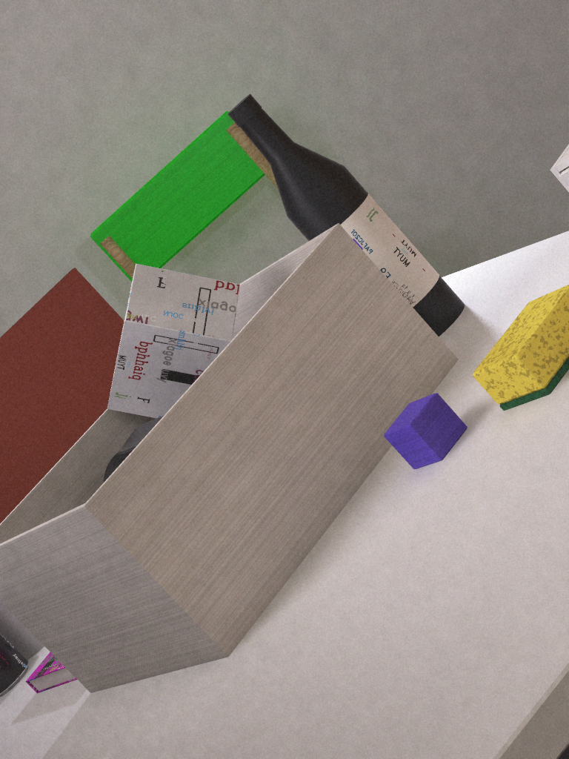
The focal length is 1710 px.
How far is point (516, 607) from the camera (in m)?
1.043
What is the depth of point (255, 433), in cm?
144.4
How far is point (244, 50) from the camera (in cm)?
414.3
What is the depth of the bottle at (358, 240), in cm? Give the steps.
True size ≈ 30.3 cm
Opposite edges: (238, 103), (441, 334)
Size in pixels = √((441 - 238)² + (334 - 103)²) = 308 px
Distance from the camera = focal length × true size / size in pixels = 1710 × 30.3 / 308 = 168.2 cm
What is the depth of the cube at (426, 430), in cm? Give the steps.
True size ≈ 5.5 cm
Opposite edges: (401, 454), (450, 409)
Size in pixels = √((450 - 401)² + (454 - 409)²) = 67 px
Distance from the camera = focal length × true size / size in pixels = 1710 × 5.5 / 67 = 140.4 cm
